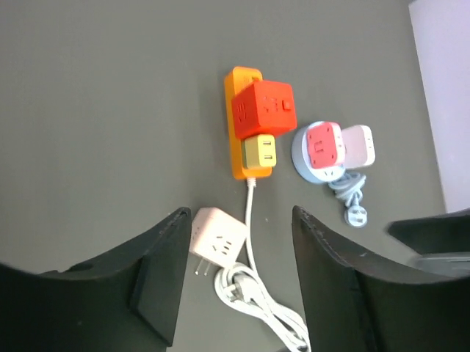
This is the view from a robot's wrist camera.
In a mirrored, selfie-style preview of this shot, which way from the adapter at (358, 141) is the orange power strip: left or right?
Right.
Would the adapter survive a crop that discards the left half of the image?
Yes.
